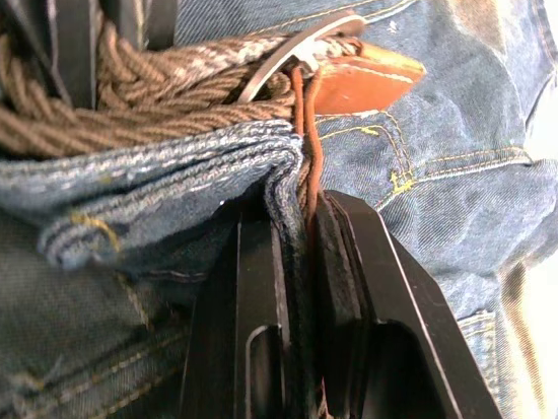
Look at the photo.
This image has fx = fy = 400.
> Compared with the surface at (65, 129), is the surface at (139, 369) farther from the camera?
Yes
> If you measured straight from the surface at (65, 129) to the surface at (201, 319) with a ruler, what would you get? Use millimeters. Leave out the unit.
38
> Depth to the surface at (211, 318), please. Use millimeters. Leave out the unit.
62
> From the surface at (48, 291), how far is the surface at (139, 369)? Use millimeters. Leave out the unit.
26
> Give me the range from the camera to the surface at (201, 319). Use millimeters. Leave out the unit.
63
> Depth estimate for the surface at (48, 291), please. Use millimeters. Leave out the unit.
79
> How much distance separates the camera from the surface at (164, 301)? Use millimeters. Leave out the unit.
93
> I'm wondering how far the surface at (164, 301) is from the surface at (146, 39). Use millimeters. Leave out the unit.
57
